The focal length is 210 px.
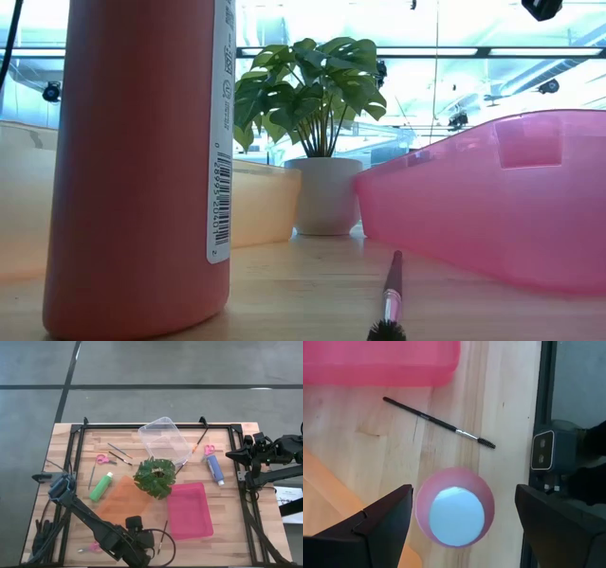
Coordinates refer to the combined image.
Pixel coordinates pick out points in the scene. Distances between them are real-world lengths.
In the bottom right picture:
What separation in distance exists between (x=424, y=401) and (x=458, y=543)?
0.208m

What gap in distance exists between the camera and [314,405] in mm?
264

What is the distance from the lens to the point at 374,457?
0.854 feet

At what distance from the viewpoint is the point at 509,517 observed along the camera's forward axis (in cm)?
26.0

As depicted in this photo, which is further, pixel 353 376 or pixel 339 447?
pixel 339 447

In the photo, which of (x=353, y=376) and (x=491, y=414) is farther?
(x=491, y=414)

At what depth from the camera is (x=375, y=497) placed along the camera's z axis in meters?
0.256

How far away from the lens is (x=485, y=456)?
10.47 inches

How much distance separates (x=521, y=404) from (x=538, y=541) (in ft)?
0.725

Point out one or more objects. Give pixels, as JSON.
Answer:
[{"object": "pink tray", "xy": [351, 364]}, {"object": "maroon-pink bottle", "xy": [454, 507]}]

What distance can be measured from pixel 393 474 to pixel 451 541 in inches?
6.90

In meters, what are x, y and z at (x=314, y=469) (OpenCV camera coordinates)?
(-0.182, 0.019, 0.256)

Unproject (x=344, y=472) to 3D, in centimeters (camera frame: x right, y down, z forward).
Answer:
(-14.2, 2.3, 25.7)

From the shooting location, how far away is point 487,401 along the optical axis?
0.902 feet

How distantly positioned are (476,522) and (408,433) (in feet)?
0.615

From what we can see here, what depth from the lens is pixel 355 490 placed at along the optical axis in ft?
0.839

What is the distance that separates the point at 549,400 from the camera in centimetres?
27.6
